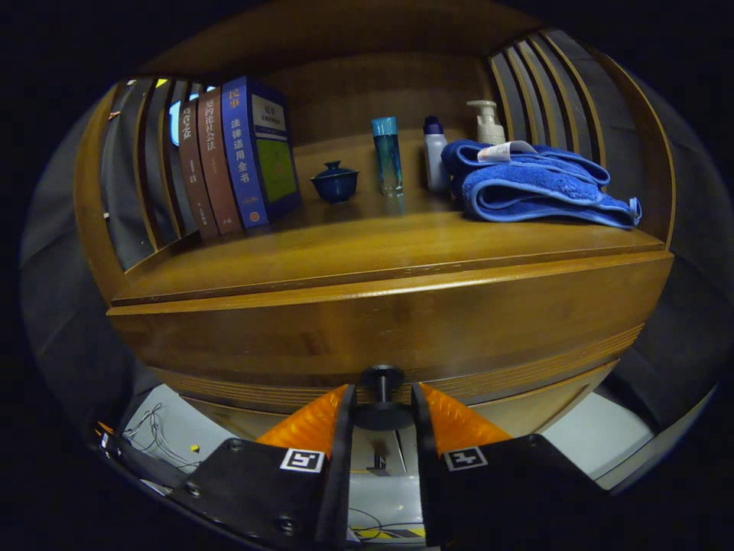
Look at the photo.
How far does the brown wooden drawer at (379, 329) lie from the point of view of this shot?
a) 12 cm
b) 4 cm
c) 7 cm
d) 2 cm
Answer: a
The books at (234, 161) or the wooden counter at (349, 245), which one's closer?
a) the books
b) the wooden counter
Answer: b
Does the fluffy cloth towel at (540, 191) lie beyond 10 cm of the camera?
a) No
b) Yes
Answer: b
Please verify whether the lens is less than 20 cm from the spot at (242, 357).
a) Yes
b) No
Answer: a
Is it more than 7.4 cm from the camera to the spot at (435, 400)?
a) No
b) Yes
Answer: b
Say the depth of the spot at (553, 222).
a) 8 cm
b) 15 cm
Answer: b
